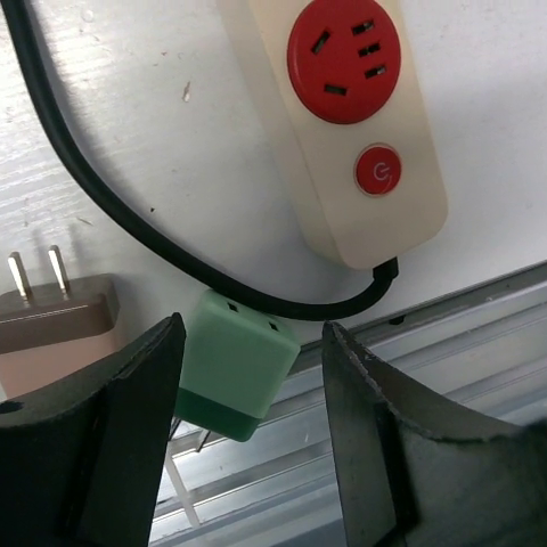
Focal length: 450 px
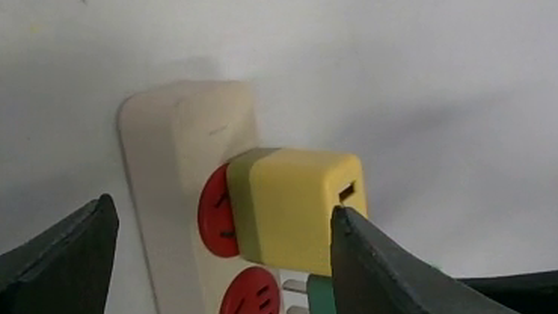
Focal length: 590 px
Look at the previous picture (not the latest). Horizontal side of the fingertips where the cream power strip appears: right
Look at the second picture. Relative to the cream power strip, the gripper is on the right.
